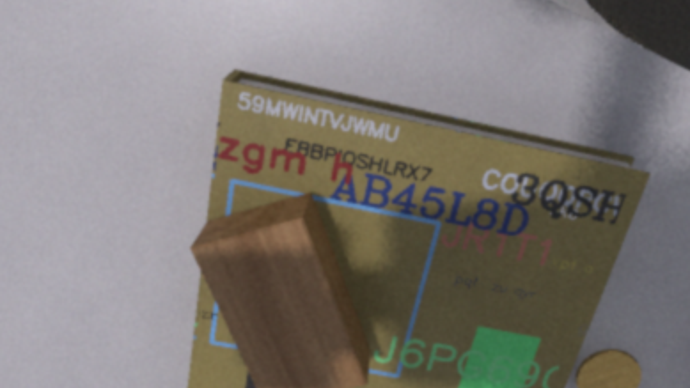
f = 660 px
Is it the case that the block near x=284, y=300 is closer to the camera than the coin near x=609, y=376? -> Yep.
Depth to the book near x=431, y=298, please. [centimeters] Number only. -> 19.4
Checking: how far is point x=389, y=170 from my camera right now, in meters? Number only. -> 0.180
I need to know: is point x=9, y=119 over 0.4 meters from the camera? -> Nope.
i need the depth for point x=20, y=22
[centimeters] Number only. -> 18.8
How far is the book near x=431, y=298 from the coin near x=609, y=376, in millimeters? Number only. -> 73
